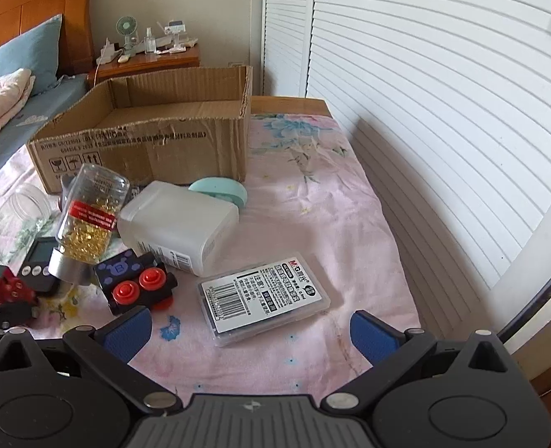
How far into the scene is the brown cardboard box seen at (146,137), counting from the camera? -> 0.27 m
How far into the scene is the point at (475,41), counting from the camera? -> 0.27 m
How far into the scene is the point at (447,45), counting from the camera? -> 0.31 m
How far into the scene is the point at (267,59), counting from the camera? -> 1.37 m
How far into the scene is the point at (243,351), counting from the camera? -> 0.19 m
How far into the scene is the point at (54,243), counting from the camera? -> 0.24 m
